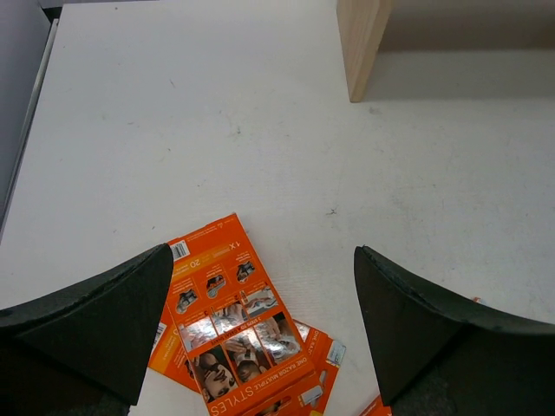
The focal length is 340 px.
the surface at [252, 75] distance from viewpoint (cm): 50.4
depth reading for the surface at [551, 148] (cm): 45.5
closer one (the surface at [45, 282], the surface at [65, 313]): surface at [65, 313]
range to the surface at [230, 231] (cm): 35.7
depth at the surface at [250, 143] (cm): 45.6
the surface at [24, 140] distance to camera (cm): 49.1
